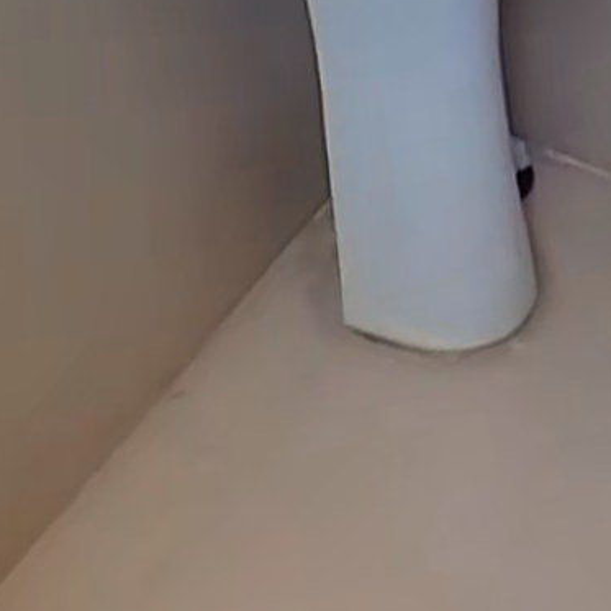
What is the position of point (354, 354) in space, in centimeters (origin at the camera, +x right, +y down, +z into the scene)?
(6.1, 6.0, 160.7)

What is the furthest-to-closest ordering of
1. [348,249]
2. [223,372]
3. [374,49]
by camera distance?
[348,249], [223,372], [374,49]

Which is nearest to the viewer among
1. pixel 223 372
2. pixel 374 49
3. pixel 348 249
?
pixel 374 49

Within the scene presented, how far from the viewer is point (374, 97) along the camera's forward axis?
4.855ft

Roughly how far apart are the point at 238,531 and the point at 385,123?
502 millimetres

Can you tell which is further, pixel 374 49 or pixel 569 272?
pixel 569 272

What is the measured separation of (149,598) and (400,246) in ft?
1.856

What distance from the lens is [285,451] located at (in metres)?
1.550

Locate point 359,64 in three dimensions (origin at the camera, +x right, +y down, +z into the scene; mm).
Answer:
(58, -263, 1405)

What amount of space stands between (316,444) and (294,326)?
6.06 inches

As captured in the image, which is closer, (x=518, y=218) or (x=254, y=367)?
(x=254, y=367)

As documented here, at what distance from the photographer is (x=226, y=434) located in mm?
1546

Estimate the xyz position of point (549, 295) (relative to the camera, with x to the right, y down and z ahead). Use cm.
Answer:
(30.4, -1.1, 160.0)

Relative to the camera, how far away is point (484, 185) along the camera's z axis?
1.699m

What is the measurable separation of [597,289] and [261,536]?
1.651ft

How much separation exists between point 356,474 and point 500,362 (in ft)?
0.725

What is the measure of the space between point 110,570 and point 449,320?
2.097ft

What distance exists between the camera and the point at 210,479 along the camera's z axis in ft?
5.021

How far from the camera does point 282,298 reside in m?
1.638

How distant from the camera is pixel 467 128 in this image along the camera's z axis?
1.579 m

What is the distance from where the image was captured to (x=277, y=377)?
1571 millimetres

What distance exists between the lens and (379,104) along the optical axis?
1.496m

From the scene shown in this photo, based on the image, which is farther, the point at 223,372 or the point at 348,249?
the point at 348,249
